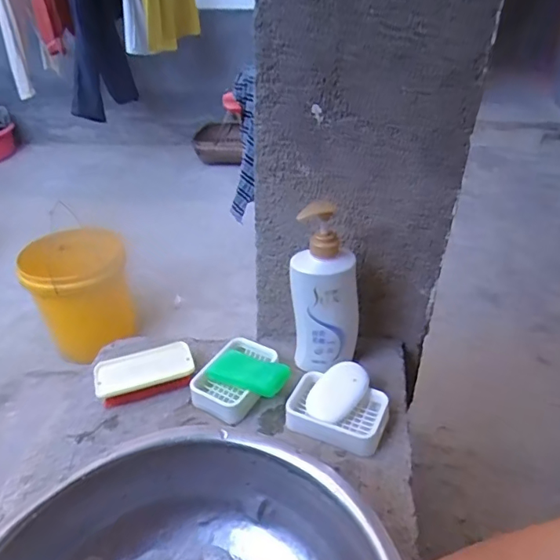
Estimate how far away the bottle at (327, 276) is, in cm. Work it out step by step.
Edges: (318, 200), (327, 369)
Real size across the line of sight ~ 21.7 cm
Size in pixels = sqrt((327 - 318)**2 + (369 - 200)**2) = 169 px
Focal length ~ 510 px
Depth = focal length * real size / size in pixels = 510 * 21.7 / 169 = 65.5 cm
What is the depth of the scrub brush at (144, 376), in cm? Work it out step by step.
Edges: (94, 387), (194, 360)
Real size across the line of sight ~ 14.2 cm
Size in pixels = sqrt((194 - 94)**2 + (387 - 360)**2) = 104 px
Depth = focal length * real size / size in pixels = 510 * 14.2 / 104 = 69.6 cm
